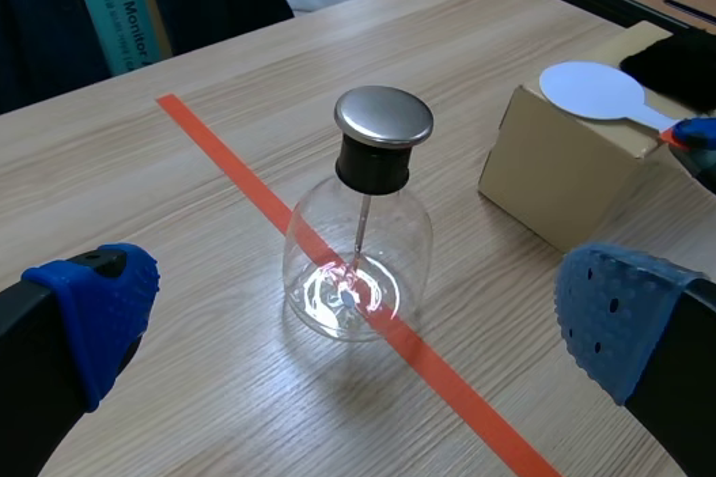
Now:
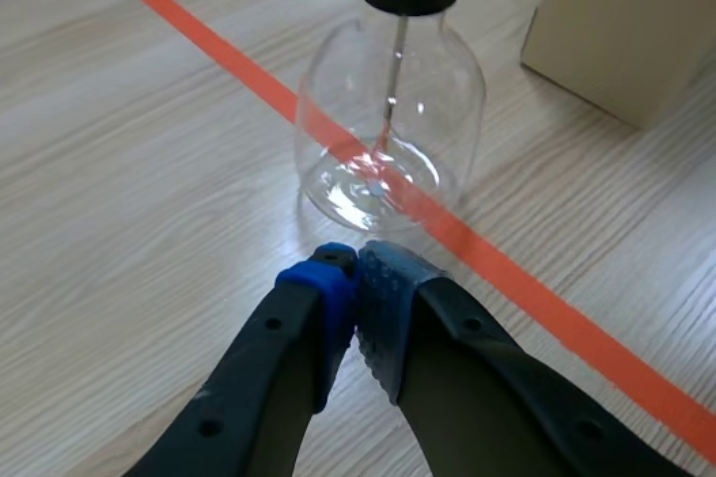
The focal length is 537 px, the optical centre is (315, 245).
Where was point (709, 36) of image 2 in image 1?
[616, 197]
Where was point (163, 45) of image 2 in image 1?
[181, 154]
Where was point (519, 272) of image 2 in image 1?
[458, 380]
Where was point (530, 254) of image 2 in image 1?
[468, 365]
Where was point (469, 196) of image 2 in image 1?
[423, 310]
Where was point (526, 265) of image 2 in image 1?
[464, 374]
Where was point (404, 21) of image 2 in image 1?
[368, 195]
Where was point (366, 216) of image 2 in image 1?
[337, 325]
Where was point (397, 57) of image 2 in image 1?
[362, 219]
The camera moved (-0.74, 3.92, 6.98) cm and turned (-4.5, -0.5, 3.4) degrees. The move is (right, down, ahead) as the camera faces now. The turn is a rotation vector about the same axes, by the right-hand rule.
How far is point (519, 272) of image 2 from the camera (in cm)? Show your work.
Same point in image 1: (458, 380)
Lens distortion: small
Without the rotation = (458, 380) rotated by (4.5, 0.5, -3.4) degrees = (467, 328)
Shift in y = 328 - 272 = 56 px
Pixels from centre = 328 - 245 = 83 px
Depth = (focal length · move down - pixels from centre · move ahead) / shift = (537 · 3.92 - 83 · 6.98) / 56 = (2105.04 - 579.34) / 56 = 1525.7 / 56 = 27.2 cm
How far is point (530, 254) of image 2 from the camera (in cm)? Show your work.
Same point in image 1: (468, 365)
Lens distortion: small
Without the rotation = (468, 365) rotated by (4.5, 0.5, -3.4) degrees = (476, 312)
Shift in y = 312 - 254 = 58 px
Pixels from centre = 312 - 245 = 67 px
Depth = (focal length · move down - pixels from centre · move ahead) / shift = (537 · 3.92 - 67 · 6.98) / 58 = (2105.04 - 467.66) / 58 = 1637.38 / 58 = 28.2 cm
